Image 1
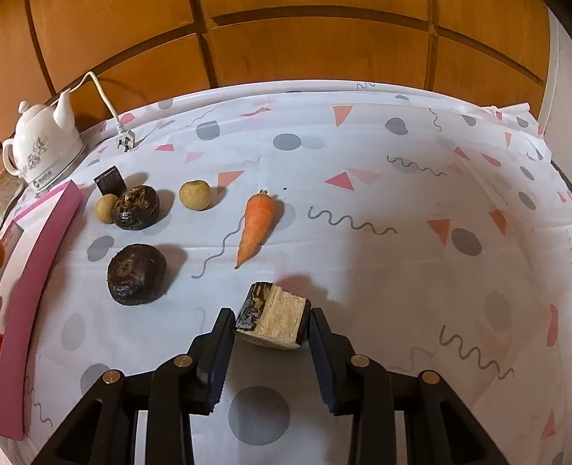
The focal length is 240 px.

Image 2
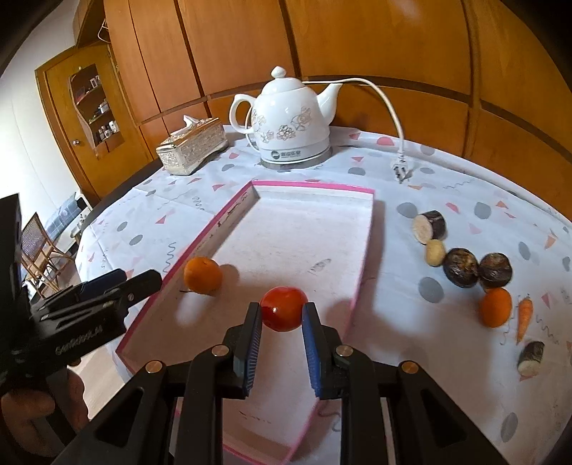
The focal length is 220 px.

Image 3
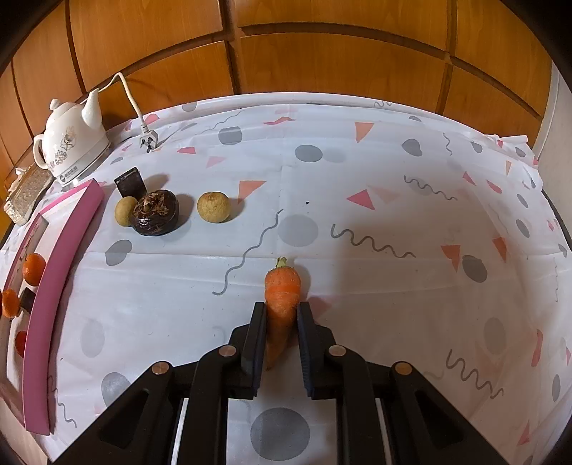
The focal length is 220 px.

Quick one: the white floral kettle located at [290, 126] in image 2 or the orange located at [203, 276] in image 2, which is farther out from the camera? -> Farther: the white floral kettle
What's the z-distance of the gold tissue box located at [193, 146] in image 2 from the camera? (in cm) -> 47.7 cm.
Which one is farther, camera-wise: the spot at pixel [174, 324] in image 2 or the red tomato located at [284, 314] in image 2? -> The spot at pixel [174, 324] in image 2 is further.
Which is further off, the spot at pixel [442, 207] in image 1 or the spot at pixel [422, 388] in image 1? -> Looks like the spot at pixel [442, 207] in image 1.
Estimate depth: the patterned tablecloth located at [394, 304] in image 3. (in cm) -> Maybe 12.6 cm.
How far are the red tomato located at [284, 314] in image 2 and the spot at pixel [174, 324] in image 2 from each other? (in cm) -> I'd say 14.6 cm.
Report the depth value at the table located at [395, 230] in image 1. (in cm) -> The table located at [395, 230] in image 1 sits about 17.0 cm away.
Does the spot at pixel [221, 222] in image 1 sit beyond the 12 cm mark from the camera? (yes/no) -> Yes.
